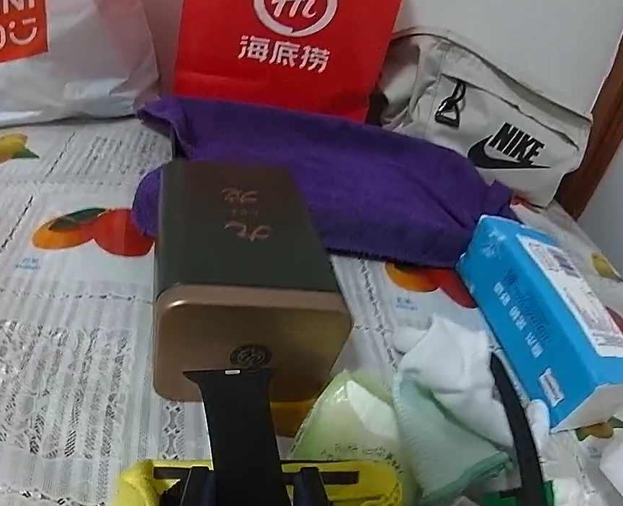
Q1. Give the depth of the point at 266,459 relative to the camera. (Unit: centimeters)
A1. 10.8 centimeters.

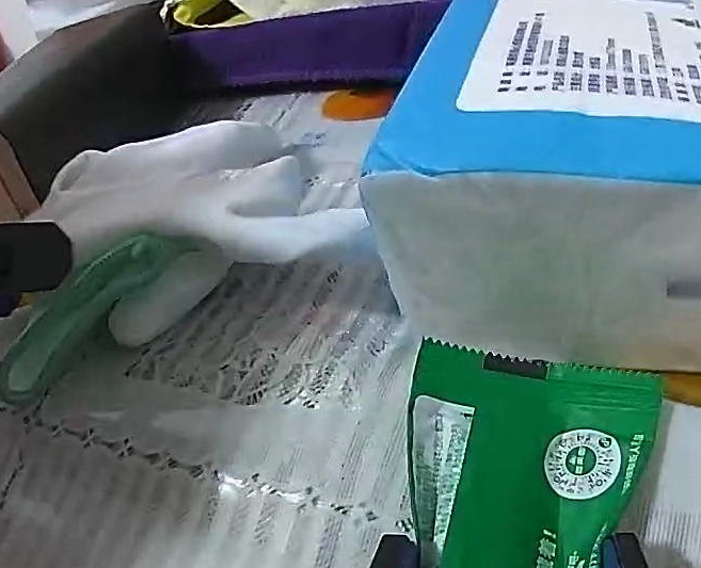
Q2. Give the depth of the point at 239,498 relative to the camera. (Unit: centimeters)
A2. 14.3 centimeters.

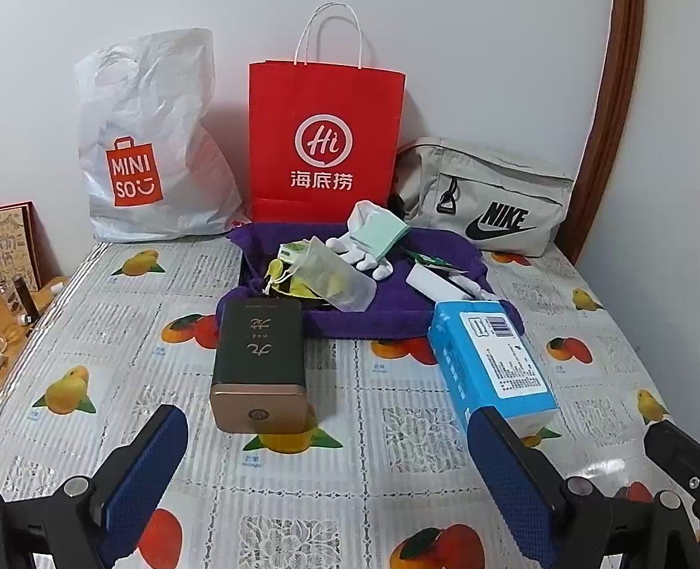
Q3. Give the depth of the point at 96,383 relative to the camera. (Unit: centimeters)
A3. 30.8 centimeters.

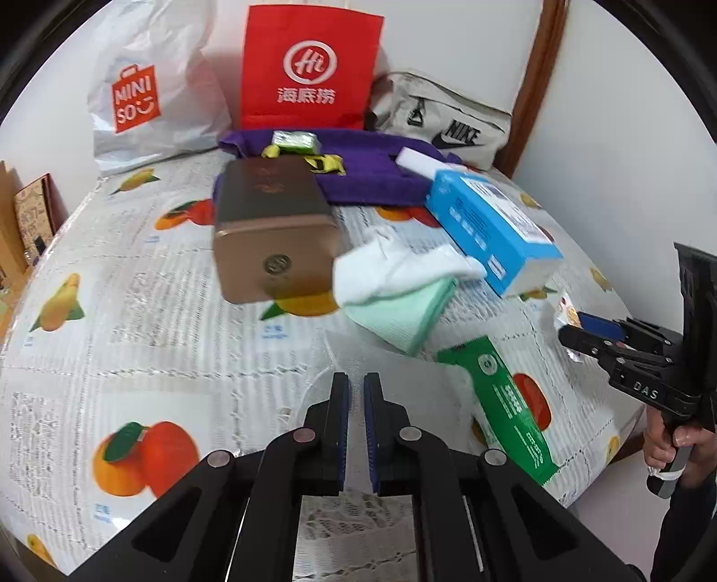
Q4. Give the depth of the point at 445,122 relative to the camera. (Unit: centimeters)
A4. 42.9 centimeters.

